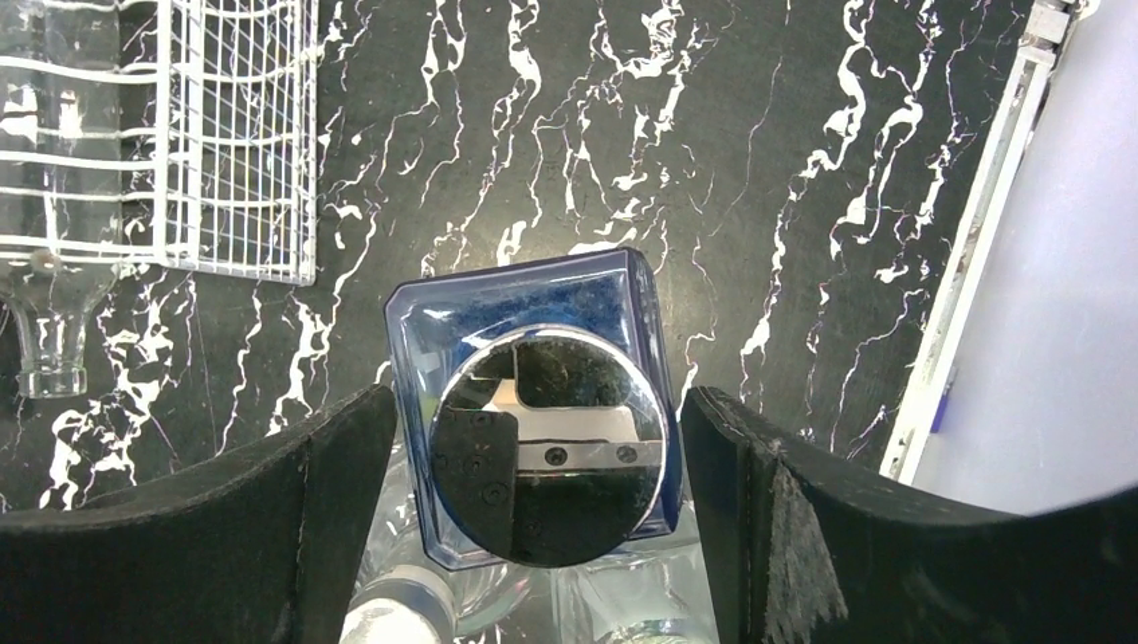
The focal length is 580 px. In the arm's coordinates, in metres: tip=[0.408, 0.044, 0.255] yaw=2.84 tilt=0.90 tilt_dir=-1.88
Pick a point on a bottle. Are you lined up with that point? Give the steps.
Bottle: pixel (61, 181)
Where the gripper would land if lowered vertically: (539, 396)
Error right in the image ≈ -0.318 m
Error up in the image ≈ 0.119 m
Image right, in the arm's axes = (cos(yaw), sin(yaw)) = (cos(2.84), sin(2.84)) = (-0.955, 0.297)
Image up, in the arm's axes = (-sin(yaw), cos(yaw)) = (-0.297, -0.955)
Move = error right × image right + error up × image up = -0.318 × (-0.955, 0.297) + 0.119 × (-0.297, -0.955) = (0.268, -0.208) m
New position = tip + move = (0.408, 0.044) + (0.268, -0.208) = (0.676, -0.164) m
Length of the move = √(0.268² + (-0.208)²) = 0.339 m
Lined up (within 0.02 m)? 0.339 ≥ 0.02, so no
